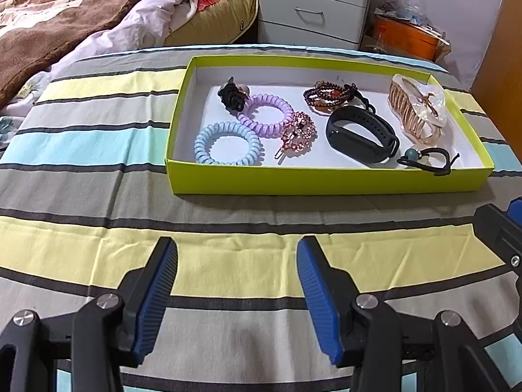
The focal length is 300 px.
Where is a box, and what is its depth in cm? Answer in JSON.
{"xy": [321, 171], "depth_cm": 18.7}
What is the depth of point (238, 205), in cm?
20.6
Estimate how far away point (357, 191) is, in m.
0.206
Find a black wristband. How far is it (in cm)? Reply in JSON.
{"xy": [343, 140], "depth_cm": 22.8}
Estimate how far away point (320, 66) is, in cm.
29.1
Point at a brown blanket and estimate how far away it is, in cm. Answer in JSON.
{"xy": [10, 40], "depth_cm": 52.5}
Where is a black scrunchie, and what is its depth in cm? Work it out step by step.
Pixel: (233, 96)
Edges: (224, 86), (242, 109)
Span in the image = √((242 - 224)² + (109 - 86)²) = 29 px
Physical span ≈ 2.7 cm
Distance from the camera = focal length × physical span / span in the image = 300 × 2.7 / 29 = 27.9 cm
